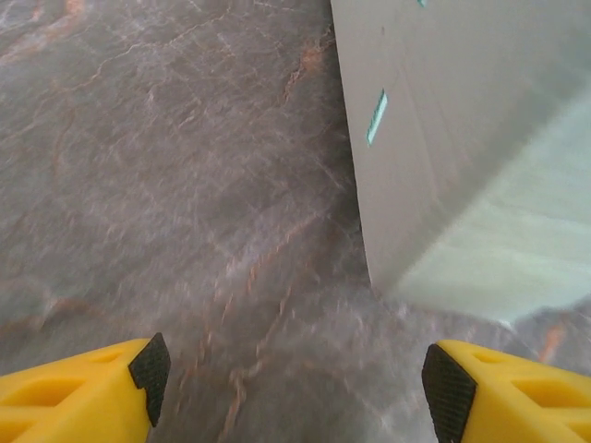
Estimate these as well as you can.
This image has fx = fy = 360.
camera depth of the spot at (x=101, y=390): 65 mm
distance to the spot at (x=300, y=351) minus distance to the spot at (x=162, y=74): -33 mm
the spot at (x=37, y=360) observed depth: 112 mm
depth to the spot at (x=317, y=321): 134 mm
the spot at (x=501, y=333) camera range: 147 mm
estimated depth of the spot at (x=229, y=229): 141 mm
